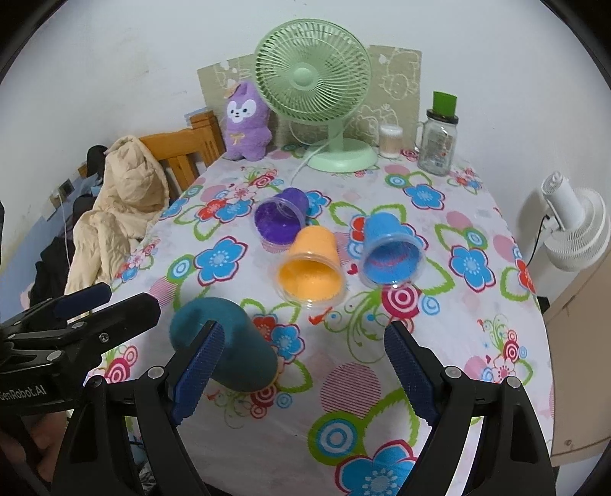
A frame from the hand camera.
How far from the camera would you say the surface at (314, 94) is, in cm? 32.4 centimeters
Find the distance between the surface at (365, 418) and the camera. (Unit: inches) 7.1 inches
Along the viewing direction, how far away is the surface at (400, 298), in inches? 10.4 inches
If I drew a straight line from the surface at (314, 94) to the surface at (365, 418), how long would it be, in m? 0.456 meters
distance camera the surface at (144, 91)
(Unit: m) 0.509 meters
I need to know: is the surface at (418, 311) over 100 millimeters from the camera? yes
